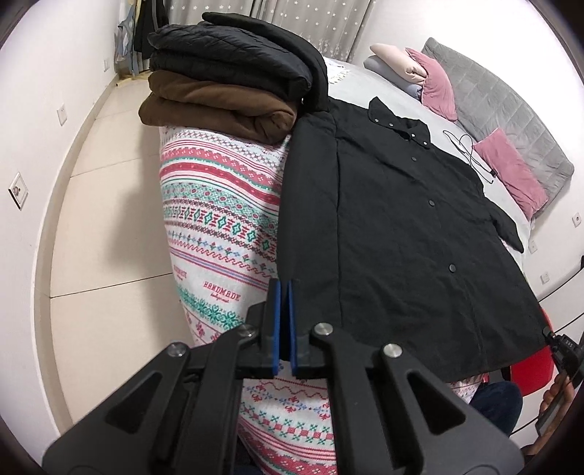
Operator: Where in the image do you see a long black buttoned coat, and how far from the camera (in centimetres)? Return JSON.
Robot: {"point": [401, 238], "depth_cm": 26.7}
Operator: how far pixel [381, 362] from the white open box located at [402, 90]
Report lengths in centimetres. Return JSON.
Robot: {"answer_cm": null}
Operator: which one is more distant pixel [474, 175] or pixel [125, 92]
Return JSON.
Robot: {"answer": "pixel [125, 92]"}
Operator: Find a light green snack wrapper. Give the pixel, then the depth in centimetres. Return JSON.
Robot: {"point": null, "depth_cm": null}
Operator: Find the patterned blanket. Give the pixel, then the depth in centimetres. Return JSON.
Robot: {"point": [218, 219], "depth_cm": 21.2}
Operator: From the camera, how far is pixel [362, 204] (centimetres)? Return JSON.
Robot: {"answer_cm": 28.0}
